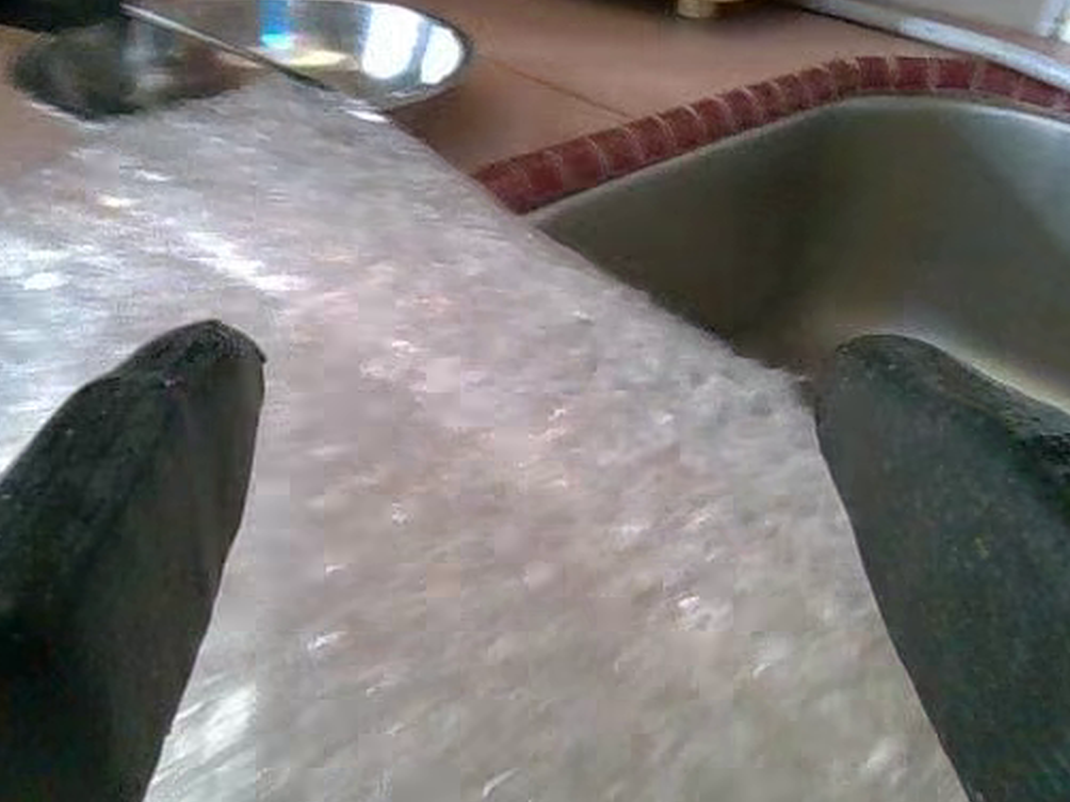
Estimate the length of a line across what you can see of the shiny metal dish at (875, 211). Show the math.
Real span ≈ 12.9 cm
Opposite edges: (837, 344), (909, 98)
Span in pixels = √((909 − 837)² + (344 − 98)²) = 256 px
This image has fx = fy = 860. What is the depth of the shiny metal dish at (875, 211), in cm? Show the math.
Depth = focal length × real span / span in pixels = 860 × 12.9 / 256 = 43.3 cm
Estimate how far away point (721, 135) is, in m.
0.36
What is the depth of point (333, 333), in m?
0.18
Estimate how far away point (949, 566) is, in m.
0.07
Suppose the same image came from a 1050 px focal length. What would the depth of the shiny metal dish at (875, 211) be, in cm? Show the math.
Depth = focal length × real span / span in pixels = 1050 × 12.9 / 256 = 52.9 cm
